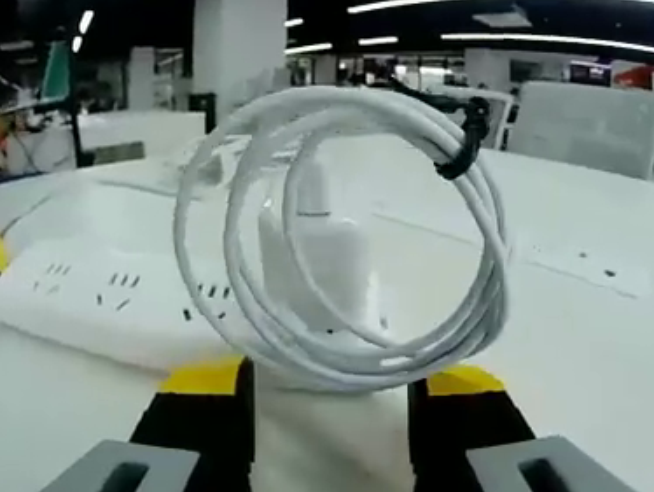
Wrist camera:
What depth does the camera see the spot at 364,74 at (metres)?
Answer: It's 4.59 metres away.
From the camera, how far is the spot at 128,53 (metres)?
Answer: About 4.38 metres.
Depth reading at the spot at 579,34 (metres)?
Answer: Close to 3.29 metres.
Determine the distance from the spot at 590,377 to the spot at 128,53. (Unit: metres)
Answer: That's roughly 5.99 metres.
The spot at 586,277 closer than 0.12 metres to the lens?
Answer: No.
